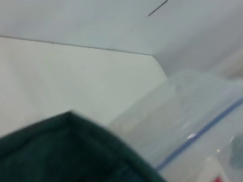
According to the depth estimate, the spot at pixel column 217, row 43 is 1.057m from the camera.
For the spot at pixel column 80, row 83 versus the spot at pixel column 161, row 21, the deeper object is the spot at pixel column 161, row 21.
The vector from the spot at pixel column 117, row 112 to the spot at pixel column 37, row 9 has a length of 0.229m.
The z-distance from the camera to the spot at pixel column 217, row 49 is 1.109m.
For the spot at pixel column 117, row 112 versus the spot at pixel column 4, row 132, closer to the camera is the spot at pixel column 4, row 132.
